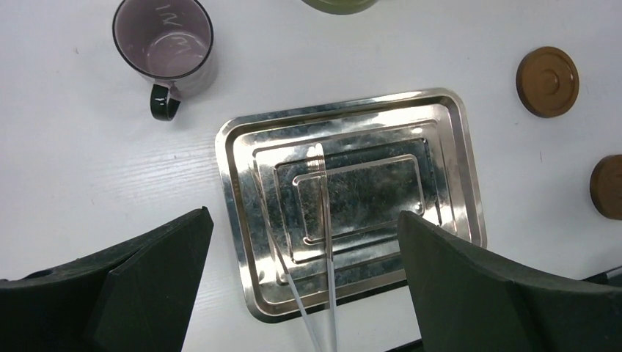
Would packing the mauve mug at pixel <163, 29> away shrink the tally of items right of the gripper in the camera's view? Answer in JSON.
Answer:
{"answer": "no"}
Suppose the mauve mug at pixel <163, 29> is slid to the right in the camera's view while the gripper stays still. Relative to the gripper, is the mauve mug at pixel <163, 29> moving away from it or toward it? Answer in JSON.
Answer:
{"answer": "toward it"}
